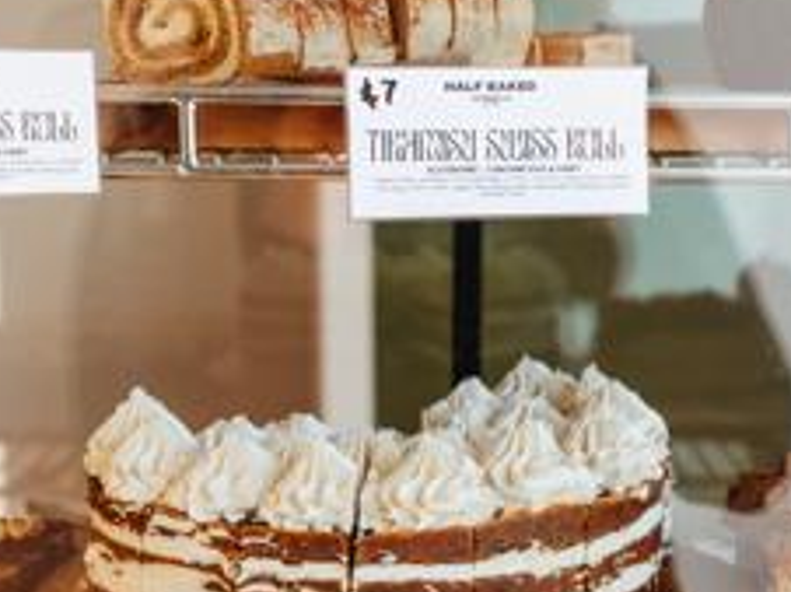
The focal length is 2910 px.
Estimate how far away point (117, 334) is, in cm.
140.4
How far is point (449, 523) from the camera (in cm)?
114.9
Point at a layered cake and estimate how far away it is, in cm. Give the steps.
Pixel: (386, 530)
Edges: (85, 558), (659, 516)
Span in the image = sqrt((659 - 85)^2 + (558 - 516)^2) = 576 px
Actual span: about 23.0 cm
Depth = focal length * actual span / span in the image = 2910 * 23.0 / 576 = 116.2 cm
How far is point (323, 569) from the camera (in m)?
1.149
